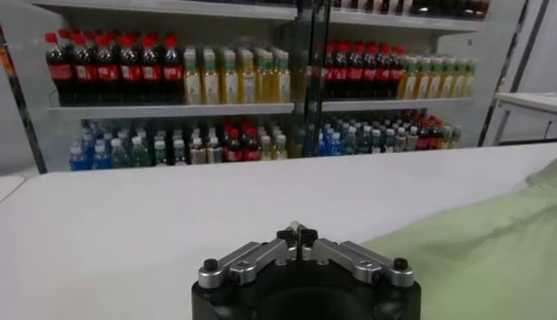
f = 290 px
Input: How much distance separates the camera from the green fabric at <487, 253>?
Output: The depth is 32.7cm.
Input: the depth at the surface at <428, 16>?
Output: Estimated at 128.9cm.
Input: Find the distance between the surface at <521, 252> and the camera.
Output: Roughly 33.2cm from the viewpoint.
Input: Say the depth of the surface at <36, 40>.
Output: It's 104.3cm away.
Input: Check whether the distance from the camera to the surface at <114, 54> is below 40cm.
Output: no
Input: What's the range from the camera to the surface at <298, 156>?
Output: Close to 121.9cm.
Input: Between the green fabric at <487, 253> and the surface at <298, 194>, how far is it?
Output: The distance is about 24.0cm.
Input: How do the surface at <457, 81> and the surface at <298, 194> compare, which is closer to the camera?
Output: It's the surface at <298, 194>.
